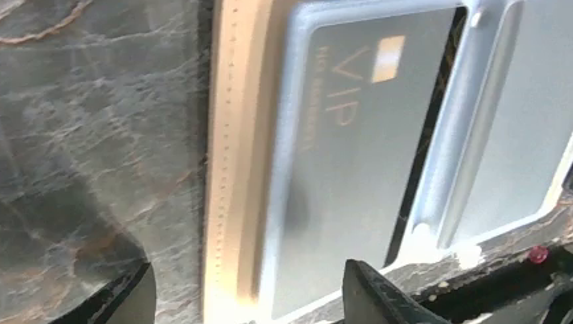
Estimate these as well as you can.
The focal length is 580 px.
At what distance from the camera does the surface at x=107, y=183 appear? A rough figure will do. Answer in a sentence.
That's 129 millimetres.
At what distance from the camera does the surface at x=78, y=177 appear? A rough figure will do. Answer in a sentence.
That's 124 millimetres.
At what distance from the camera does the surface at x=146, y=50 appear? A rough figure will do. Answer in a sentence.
That's 119 millimetres.
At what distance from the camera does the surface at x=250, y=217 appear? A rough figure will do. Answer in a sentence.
That's 153 millimetres.
